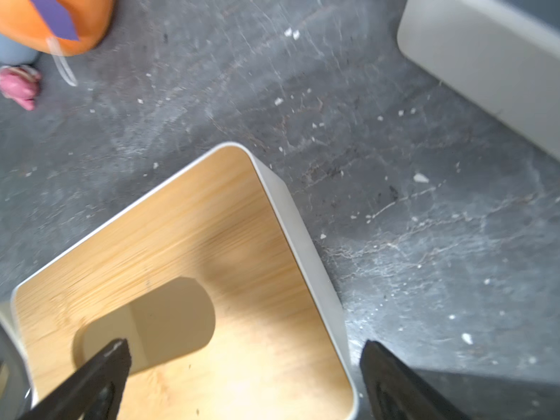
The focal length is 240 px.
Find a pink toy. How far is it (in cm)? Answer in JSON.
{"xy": [15, 81], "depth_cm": 29.0}
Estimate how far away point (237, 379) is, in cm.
11.6
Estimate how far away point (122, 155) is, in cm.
26.8
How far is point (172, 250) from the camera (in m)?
0.130
